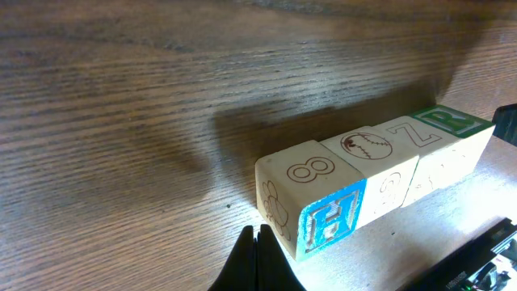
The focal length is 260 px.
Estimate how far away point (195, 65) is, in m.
0.077
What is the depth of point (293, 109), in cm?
10.2
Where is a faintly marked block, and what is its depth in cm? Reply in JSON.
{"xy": [309, 184], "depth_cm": 9.1}
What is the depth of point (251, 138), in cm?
9.9
